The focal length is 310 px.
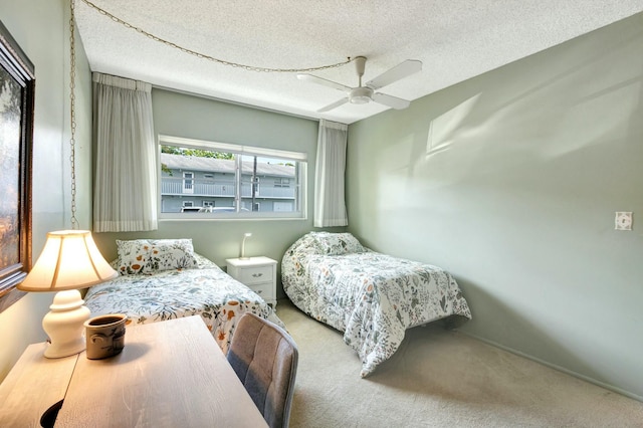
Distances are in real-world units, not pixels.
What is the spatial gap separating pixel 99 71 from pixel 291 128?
2069 mm

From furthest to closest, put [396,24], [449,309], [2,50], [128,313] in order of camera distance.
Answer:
[449,309] > [396,24] > [128,313] > [2,50]

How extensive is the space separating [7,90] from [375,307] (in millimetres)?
2325

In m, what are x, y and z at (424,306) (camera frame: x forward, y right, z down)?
(2.69, 0.90, 0.81)

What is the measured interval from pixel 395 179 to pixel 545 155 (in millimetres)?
1572

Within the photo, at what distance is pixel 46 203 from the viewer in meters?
1.45

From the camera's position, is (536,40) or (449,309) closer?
(536,40)

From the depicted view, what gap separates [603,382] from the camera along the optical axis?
2162 mm

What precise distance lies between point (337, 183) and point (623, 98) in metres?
2.92

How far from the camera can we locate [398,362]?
2.47 meters

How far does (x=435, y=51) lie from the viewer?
8.01 feet

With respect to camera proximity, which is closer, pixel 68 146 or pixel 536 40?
pixel 68 146

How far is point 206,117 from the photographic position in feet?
11.4

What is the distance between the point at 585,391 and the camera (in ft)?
6.91

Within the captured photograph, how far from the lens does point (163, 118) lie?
3262 millimetres

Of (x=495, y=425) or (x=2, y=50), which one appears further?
(x=495, y=425)

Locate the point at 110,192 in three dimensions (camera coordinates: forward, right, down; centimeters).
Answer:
(294, -202, -21)

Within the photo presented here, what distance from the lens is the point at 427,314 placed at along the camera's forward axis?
2.68m

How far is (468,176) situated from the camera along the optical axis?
2.97 m

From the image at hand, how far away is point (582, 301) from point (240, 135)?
3.59 metres

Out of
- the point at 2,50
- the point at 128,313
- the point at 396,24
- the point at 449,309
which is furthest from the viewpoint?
the point at 449,309

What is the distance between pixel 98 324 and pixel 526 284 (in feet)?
9.53

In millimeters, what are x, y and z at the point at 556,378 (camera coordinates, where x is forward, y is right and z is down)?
(2262, 1722, 1206)
